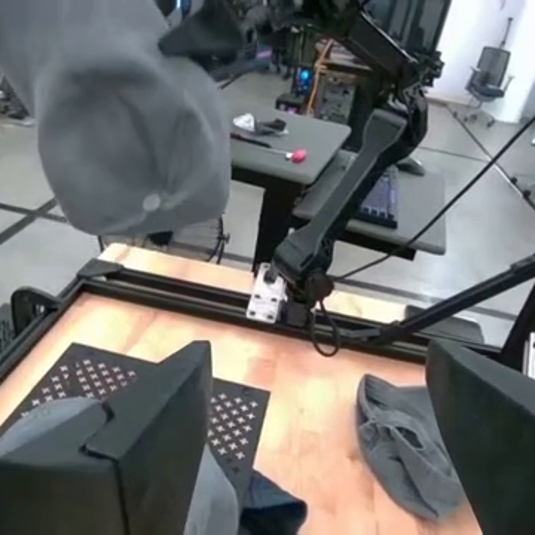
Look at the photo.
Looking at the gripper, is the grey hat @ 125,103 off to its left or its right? Left
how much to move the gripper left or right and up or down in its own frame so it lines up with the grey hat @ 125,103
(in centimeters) 12.9cm left and 5.2cm up
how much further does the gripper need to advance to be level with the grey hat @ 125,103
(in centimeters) About 30.9cm
